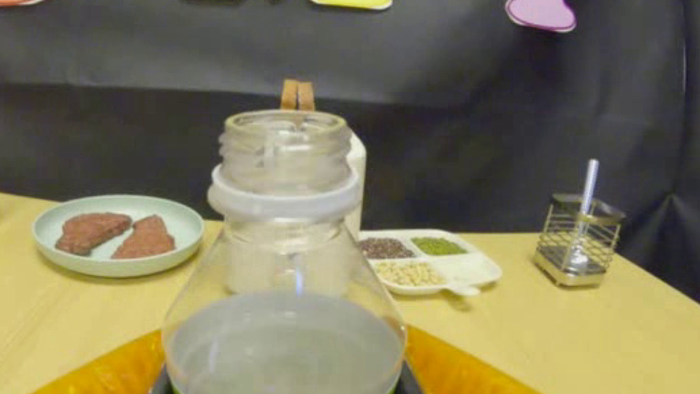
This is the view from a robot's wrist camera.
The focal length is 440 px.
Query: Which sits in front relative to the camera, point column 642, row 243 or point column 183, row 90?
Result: point column 183, row 90
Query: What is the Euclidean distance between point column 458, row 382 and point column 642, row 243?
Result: 1.00m
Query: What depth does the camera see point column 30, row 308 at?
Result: 0.29m
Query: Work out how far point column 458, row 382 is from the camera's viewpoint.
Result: 0.11m
